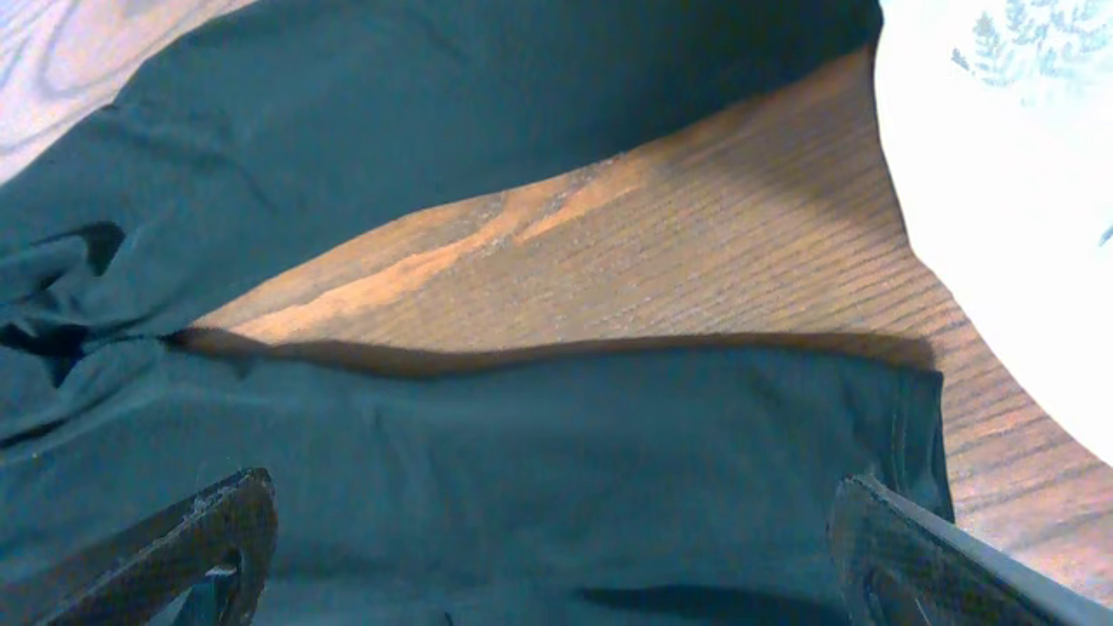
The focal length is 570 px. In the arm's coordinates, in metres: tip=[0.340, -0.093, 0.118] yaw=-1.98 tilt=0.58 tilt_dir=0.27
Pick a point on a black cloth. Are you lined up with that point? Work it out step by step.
Black cloth: at (585, 489)
Going straight down, the gripper lands at: (682, 406)
Error right in the image ≈ -0.039 m
Error up in the image ≈ -0.036 m
Image right, in the arm's axes = (cos(yaw), sin(yaw)) = (cos(-1.98), sin(-1.98)) = (-0.398, -0.917)
Image up, in the arm's axes = (-sin(yaw), cos(yaw)) = (0.917, -0.398)
Move = error right × image right + error up × image up = -0.039 × (-0.398, -0.917) + (-0.036) × (0.917, -0.398) = (-0.017, 0.050) m
Target = tip + move = (0.340, -0.093) + (-0.017, 0.050) = (0.323, -0.043) m
Distance to move = √((-0.017)² + 0.050²) = 0.053 m
Lined up (within 0.02 m)? 0.053 ≥ 0.02, so no
